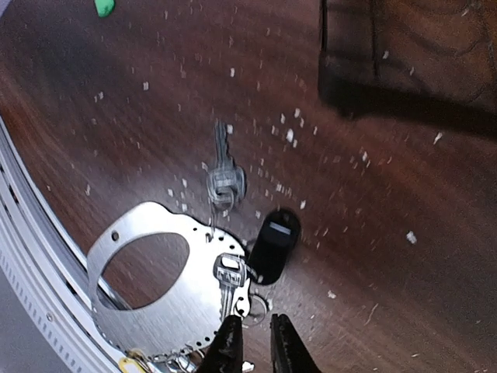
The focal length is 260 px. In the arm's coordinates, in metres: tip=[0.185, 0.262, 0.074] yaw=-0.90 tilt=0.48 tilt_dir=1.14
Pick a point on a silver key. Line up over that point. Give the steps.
Silver key: at (230, 270)
Spot straight below the gripper: (279, 278)
Offset right in the picture ~ -0.034 m
Offset up in the picture ~ 0.000 m
Picture right, in the arm's axes = (cos(yaw), sin(yaw)) = (cos(-0.90), sin(-0.90)) = (0.622, -0.783)
Picture up, in the arm's axes = (-sin(yaw), cos(yaw)) = (0.783, 0.622)
Move = offset right * picture right + offset up * picture up = -0.034 * (0.622, -0.783) + 0.000 * (0.783, 0.622) = (-0.021, 0.027) m
New position = tip + move = (0.185, 0.262) + (-0.021, 0.027) = (0.164, 0.289) m
Distance to move = sqrt((-0.021)**2 + 0.027**2) = 0.034 m
Lined up to begin with (within 0.02 m)? 0.034 >= 0.02, so no
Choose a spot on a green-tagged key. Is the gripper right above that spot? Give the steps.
Green-tagged key: at (104, 12)
Spot straight below the gripper: (279, 278)
Offset right in the picture ~ -0.171 m
Offset up in the picture ~ 0.239 m
Picture right, in the arm's axes = (cos(yaw), sin(yaw)) = (cos(-0.90), sin(-0.90)) = (0.622, -0.783)
Picture up, in the arm's axes = (-sin(yaw), cos(yaw)) = (0.783, 0.622)
Move = offset right * picture right + offset up * picture up = -0.171 * (0.622, -0.783) + 0.239 * (0.783, 0.622) = (0.081, 0.283) m
New position = tip + move = (0.185, 0.262) + (0.081, 0.283) = (0.266, 0.545) m
Distance to move = sqrt(0.081**2 + 0.283**2) = 0.294 m
Lined up (within 0.02 m)? 0.294 >= 0.02, so no
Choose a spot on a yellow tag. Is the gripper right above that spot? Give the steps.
Yellow tag: at (128, 363)
Spot straight below the gripper: (279, 278)
Offset right in the picture ~ -0.130 m
Offset up in the picture ~ -0.097 m
Picture right, in the arm's axes = (cos(yaw), sin(yaw)) = (cos(-0.90), sin(-0.90)) = (0.622, -0.783)
Picture up, in the arm's axes = (-sin(yaw), cos(yaw)) = (0.783, 0.622)
Move = offset right * picture right + offset up * picture up = -0.130 * (0.622, -0.783) + (-0.097) * (0.783, 0.622) = (-0.157, 0.041) m
New position = tip + move = (0.185, 0.262) + (-0.157, 0.041) = (0.028, 0.303) m
Distance to move = sqrt((-0.157)**2 + 0.041**2) = 0.162 m
Lined up (within 0.02 m)? 0.162 >= 0.02, so no
